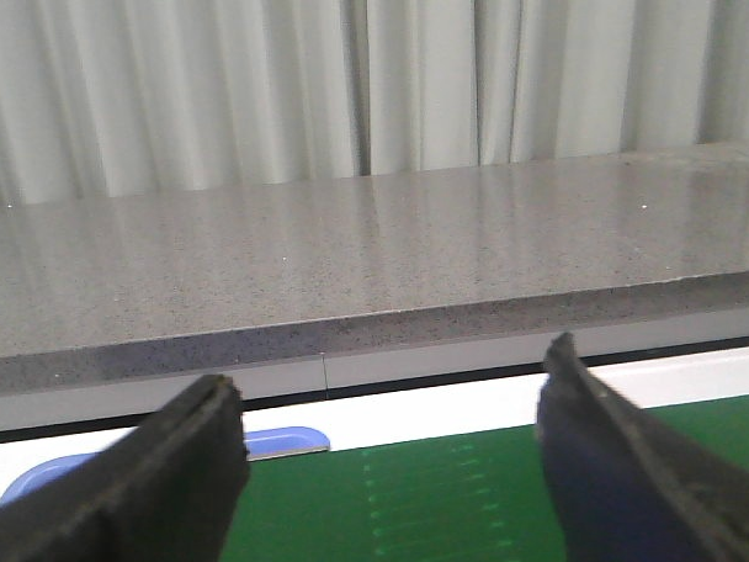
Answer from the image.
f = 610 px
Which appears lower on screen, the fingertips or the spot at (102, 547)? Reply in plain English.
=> The spot at (102, 547) is lower in the image.
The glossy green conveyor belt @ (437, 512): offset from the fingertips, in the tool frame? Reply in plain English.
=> Using the gripper's own axes, the move from the fingertips to the glossy green conveyor belt @ (437, 512) is 1.3 inches to the right, 8.2 inches down and 8.4 inches forward.
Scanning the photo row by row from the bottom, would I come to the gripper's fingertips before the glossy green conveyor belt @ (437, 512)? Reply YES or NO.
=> NO.
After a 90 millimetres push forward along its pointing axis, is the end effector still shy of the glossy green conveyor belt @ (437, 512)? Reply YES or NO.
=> YES.
